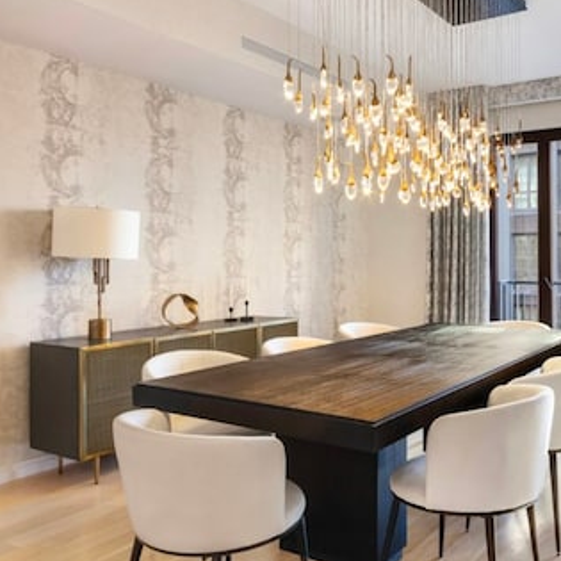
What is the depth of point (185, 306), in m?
4.36
